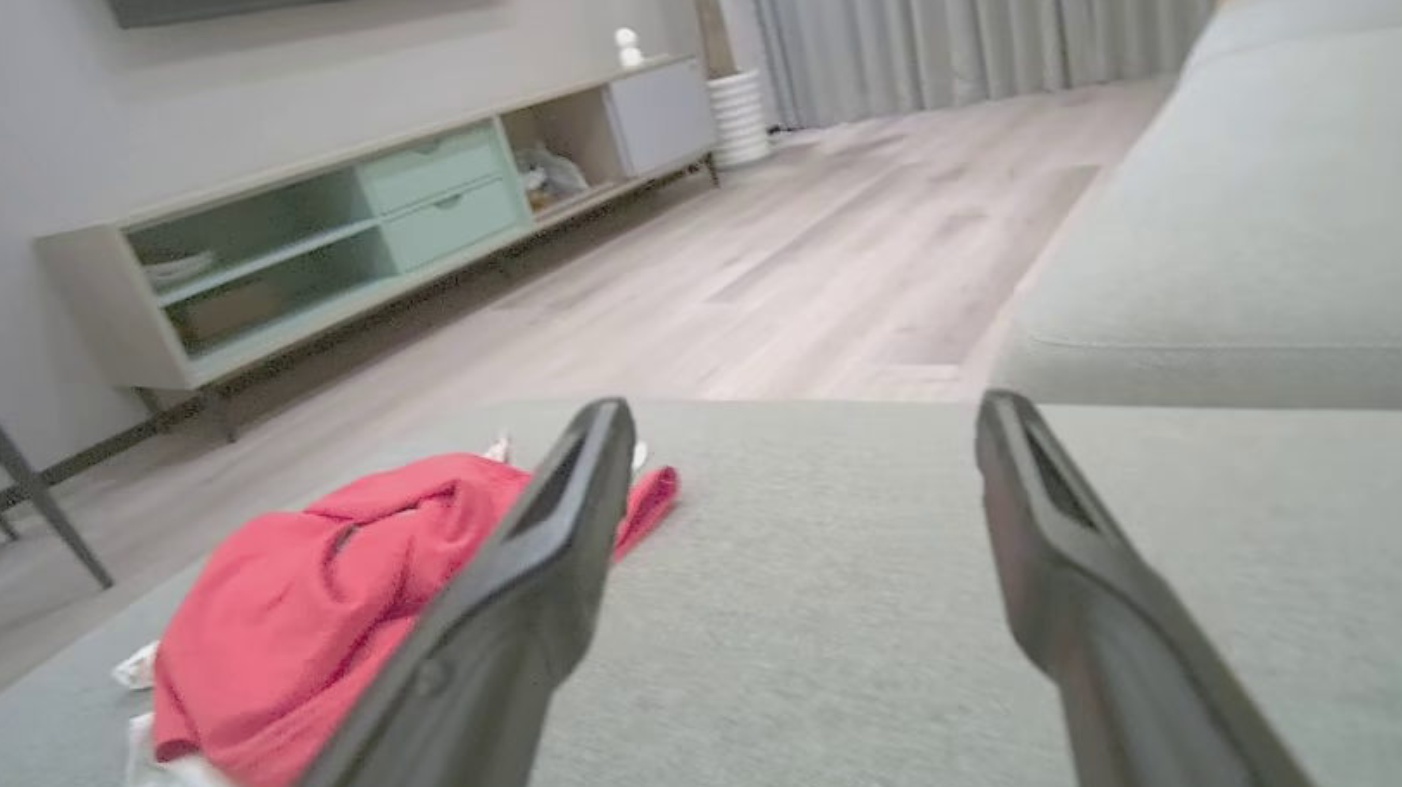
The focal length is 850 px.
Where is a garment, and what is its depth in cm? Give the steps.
Pixel: (328, 634)
Opposite edges: (183, 757), (412, 465)
Span in pixels = √((412 − 183)² + (757 − 465)²) = 371 px
Real span ≈ 14.7 cm
Depth = focal length × real span / span in pixels = 850 × 14.7 / 371 = 33.7 cm
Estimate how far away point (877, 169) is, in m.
2.843
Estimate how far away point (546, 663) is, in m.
0.078
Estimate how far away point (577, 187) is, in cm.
279.2
